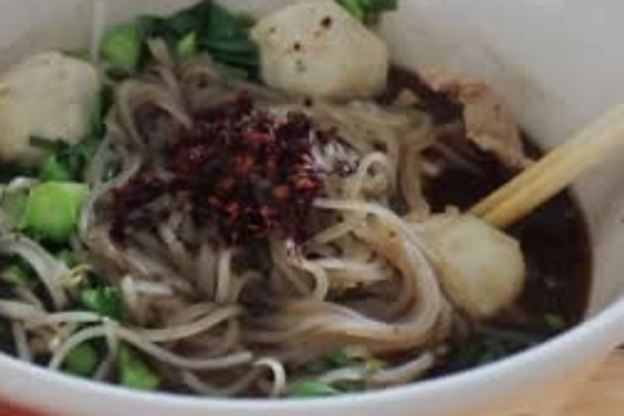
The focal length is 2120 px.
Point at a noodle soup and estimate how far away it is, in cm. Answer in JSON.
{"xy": [248, 209], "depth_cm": 39.7}
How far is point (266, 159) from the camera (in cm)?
39.9
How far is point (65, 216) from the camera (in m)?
0.400
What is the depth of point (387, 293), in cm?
39.9
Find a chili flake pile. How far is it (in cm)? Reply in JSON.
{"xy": [234, 177], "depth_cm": 39.7}
